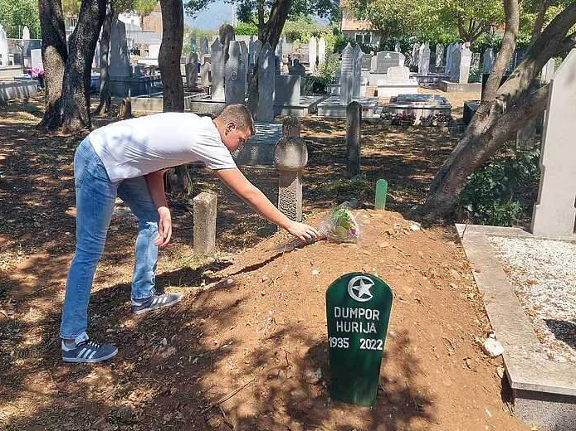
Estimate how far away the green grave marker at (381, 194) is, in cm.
578.9
